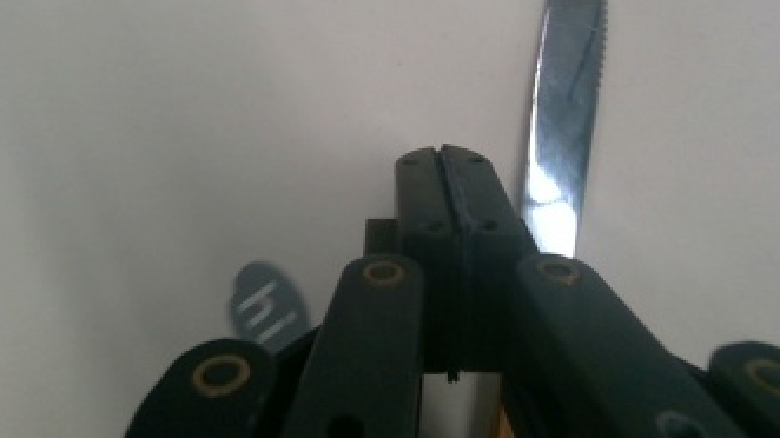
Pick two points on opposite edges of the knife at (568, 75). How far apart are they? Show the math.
Actual span ≈ 1.5 cm
Opposite edges: (537, 72), (600, 80)
Span in pixels = √((600 - 537)² + (80 - 72)²) = 64 px
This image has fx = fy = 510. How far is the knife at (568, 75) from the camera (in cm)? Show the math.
Depth = focal length × actual span / span in pixels = 510 × 1.5 / 64 = 12.0 cm
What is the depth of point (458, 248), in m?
0.078
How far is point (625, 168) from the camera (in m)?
0.120
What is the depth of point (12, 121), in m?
0.134
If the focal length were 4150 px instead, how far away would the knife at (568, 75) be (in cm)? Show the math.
Depth = focal length × actual span / span in pixels = 4150 × 1.5 / 64 = 97.3 cm
